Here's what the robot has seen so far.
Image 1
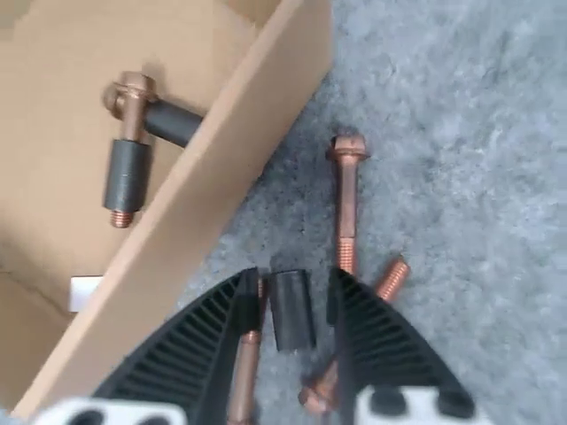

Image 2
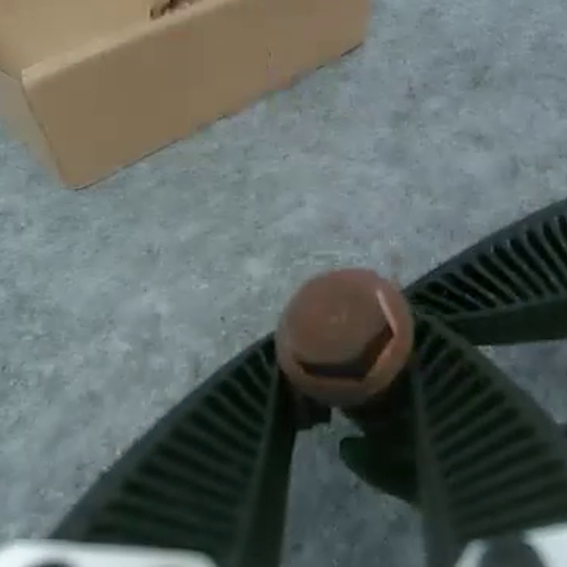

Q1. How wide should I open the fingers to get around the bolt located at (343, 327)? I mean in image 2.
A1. 0.02 m

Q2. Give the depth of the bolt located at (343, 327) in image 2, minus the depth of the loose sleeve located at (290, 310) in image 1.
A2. -0.06 m

